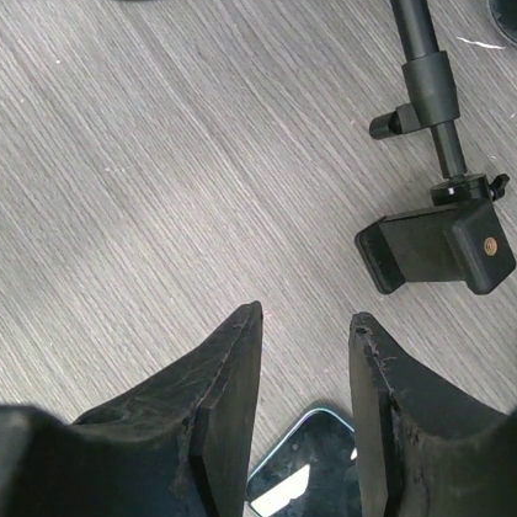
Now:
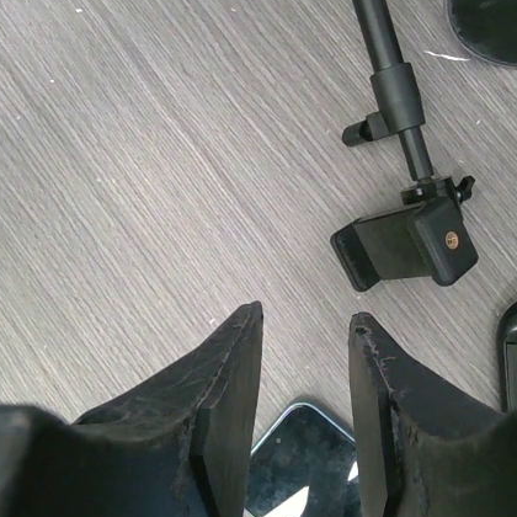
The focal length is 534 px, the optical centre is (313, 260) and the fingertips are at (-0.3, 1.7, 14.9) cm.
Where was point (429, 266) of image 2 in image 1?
[465, 272]
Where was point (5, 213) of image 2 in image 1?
[8, 202]
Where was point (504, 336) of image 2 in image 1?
out of view
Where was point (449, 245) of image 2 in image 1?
[488, 251]
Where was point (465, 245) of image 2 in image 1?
[504, 252]
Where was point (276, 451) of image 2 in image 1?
[292, 457]
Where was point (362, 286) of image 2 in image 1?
[387, 288]
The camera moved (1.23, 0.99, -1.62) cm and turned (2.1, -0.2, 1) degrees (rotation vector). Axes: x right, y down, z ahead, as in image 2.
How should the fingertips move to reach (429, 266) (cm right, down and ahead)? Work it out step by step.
In image 1: (465, 272)
Lens distortion: small
Corrected for the turn = (465, 272) rotated by (-2.1, 0.2, -1) degrees = (468, 289)
Parallax in x = 468 − 429 = 39 px
Pixels from centre = 468 − 313 = 155 px
Depth = (focal length × move right − pixels from centre × move ahead) ÷ parallax = (534 × 1.23 − 155 × (-1.62)) ÷ 39 = (656.82 − (-251.1)) ÷ 39 = 907.92 ÷ 39 = 23.3 cm
Right of the camera = (x − centre x) × depth ÷ focal length = (429 − 313) × 23.3 ÷ 534 = 5.1 cm
Down from the camera = (y − centre y) × depth ÷ focal length = (266 − 260) × 23.3 ÷ 534 = 0.3 cm
From the fingertips = (right, down, depth) − fingertips = (5.1, 0.3, 23.3) − (-0.3, 1.7, 14.9) = (5.4, -1.4, 8.4) cm
Between the fingers? no
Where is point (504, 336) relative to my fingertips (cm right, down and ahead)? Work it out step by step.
In image 1: out of view, so can't triangulate
Depth ≈ 28.3 cm
Right of the camera = (x − centre x) × depth ÷ focal length = (504 − 313) × 28.3 ÷ 534 = 10.1 cm
Down from the camera = (y − centre y) × depth ÷ focal length = (336 − 260) × 28.3 ÷ 534 = 4.0 cm
From the fingertips = (right, down, depth) − fingertips = (10.1, 4.0, 28.3) − (-0.3, 1.7, 14.9) = (10.4, 2.3, 13.4) cm
Between the fingers? no
